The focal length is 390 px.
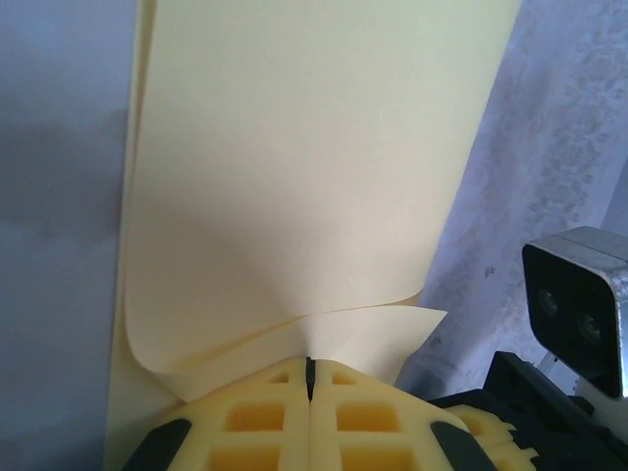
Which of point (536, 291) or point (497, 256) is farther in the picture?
point (497, 256)

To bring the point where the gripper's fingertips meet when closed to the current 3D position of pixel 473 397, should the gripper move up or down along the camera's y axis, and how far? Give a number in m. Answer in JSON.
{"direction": "down", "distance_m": 0.026}

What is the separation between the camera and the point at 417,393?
0.544 feet

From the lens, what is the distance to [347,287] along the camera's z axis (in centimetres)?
9.5

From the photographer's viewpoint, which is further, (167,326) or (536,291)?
(536,291)

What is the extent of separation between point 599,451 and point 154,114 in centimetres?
15.7

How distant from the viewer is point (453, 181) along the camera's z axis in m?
0.120

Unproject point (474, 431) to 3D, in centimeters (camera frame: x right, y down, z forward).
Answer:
(5.7, 6.6, 13.2)

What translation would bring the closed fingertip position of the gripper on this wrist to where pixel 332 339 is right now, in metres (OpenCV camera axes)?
(0.005, -0.009, 0.004)

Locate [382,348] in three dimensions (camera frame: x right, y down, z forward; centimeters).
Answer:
(2.3, 3.4, 12.0)

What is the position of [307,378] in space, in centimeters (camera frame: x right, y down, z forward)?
(0.0, 2.9, 8.0)

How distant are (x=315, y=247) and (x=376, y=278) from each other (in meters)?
0.029

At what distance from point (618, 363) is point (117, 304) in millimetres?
128

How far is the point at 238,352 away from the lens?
76 mm

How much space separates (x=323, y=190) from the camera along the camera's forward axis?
0.078 metres

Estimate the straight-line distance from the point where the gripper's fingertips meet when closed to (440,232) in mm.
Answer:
65

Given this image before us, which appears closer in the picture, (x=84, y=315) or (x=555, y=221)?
(x=84, y=315)

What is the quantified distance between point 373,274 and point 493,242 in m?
0.102

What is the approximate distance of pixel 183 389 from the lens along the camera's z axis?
0.226 feet

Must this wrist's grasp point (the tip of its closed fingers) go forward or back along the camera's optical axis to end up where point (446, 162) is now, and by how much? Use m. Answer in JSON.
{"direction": "forward", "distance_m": 0.018}

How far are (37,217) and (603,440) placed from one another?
17.1 centimetres

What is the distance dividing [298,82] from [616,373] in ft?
0.390

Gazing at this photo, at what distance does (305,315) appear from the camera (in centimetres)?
8.7

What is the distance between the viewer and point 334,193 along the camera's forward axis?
0.080 metres

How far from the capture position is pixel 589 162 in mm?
291

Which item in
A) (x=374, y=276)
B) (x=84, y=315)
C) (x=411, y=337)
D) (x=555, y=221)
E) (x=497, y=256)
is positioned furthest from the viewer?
(x=555, y=221)

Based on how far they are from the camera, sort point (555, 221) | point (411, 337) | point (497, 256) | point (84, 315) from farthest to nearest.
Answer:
point (555, 221)
point (497, 256)
point (411, 337)
point (84, 315)
